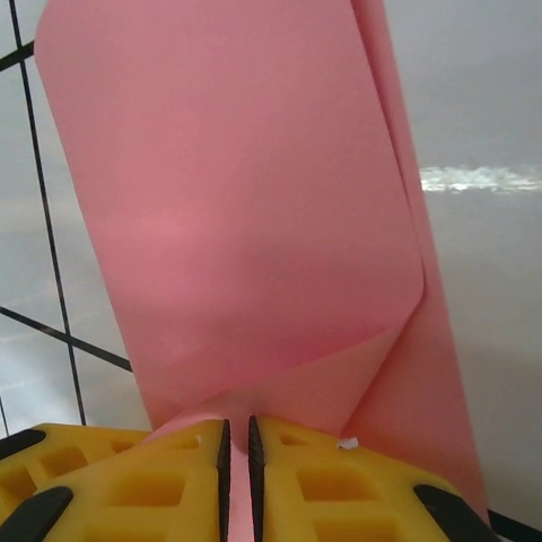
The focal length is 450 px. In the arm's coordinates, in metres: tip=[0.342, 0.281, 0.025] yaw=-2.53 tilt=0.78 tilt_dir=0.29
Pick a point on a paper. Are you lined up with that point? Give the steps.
Paper: at (235, 132)
Going straight down, the gripper lands at: (268, 422)
Gap right in the image ≈ -0.009 m
Gap up in the image ≈ 0.062 m
Image right, in the arm's axes = (cos(yaw), sin(yaw)) = (cos(-2.53), sin(-2.53)) = (-0.819, -0.574)
Image up, in the arm's axes = (-sin(yaw), cos(yaw)) = (0.574, -0.819)
Move = gap right · image right + gap up · image up = -0.009 · (-0.819, -0.574) + 0.062 · (0.574, -0.819) = (0.043, -0.046) m
New position = tip + move = (0.342, 0.281) + (0.043, -0.046) = (0.385, 0.235) m
Length of the move = √(0.043² + (-0.046)²) = 0.063 m
Lined up (within 0.02 m)? 0.063 ≥ 0.02, so no
